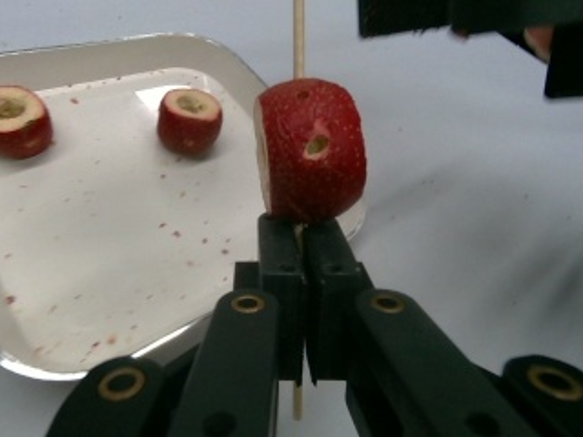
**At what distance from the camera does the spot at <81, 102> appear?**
18.1 cm

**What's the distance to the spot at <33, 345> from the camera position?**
11.5 cm

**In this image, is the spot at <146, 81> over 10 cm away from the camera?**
Yes

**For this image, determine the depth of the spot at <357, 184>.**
8.4 cm

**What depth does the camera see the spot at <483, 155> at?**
26.6 cm

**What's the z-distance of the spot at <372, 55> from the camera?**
30.9 cm

